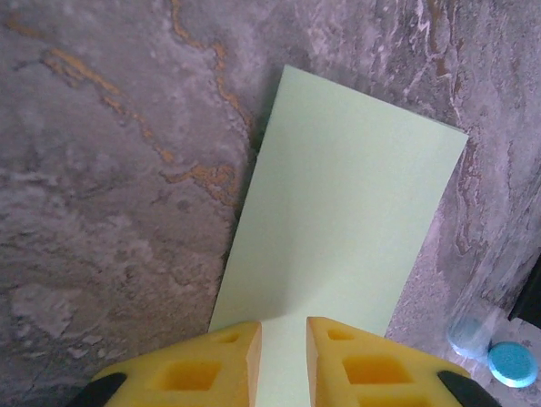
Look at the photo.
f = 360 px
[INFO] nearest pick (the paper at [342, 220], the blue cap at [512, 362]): the paper
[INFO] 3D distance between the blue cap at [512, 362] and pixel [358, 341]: 15.6 inches
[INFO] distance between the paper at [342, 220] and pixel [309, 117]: 1.2 inches
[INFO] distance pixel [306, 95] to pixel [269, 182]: 0.7 inches
